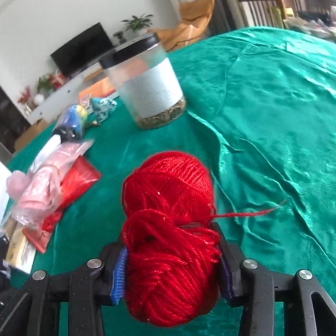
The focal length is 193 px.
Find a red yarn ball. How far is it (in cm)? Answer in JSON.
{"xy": [168, 236], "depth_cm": 9.1}
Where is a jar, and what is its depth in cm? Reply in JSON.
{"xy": [149, 79], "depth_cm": 20.6}
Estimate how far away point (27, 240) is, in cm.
19.6
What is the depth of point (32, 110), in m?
2.41
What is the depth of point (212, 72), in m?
0.31
